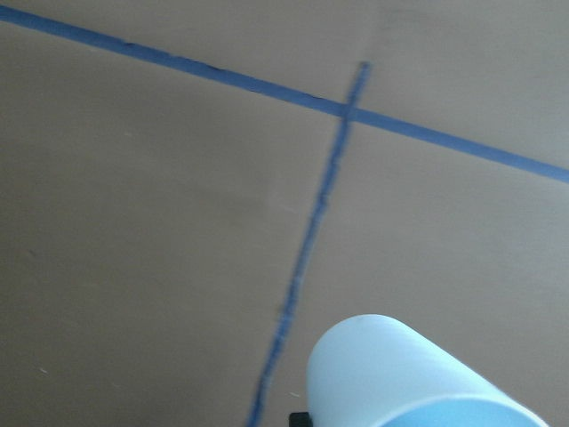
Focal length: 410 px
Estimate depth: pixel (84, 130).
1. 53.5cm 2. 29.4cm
2
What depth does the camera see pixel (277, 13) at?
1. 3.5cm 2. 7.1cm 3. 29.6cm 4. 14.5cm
3
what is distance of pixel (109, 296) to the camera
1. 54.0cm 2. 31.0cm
2
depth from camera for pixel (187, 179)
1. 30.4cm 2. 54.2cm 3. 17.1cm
1
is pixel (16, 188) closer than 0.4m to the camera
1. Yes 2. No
1
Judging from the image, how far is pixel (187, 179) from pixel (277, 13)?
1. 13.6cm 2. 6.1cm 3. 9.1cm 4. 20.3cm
1
